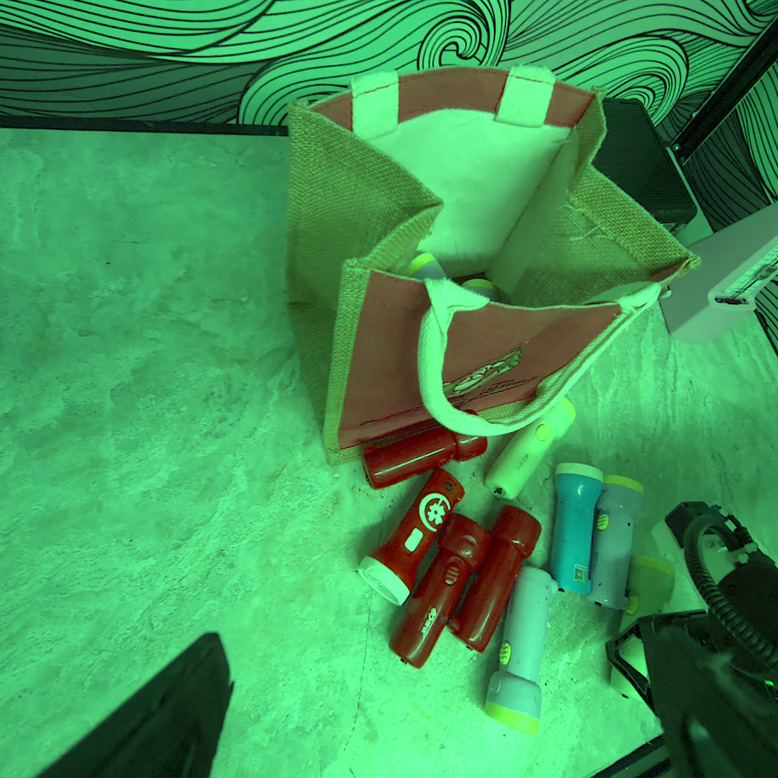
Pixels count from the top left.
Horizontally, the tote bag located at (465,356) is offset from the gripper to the right.
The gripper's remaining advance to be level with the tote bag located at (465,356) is 8.3 inches.
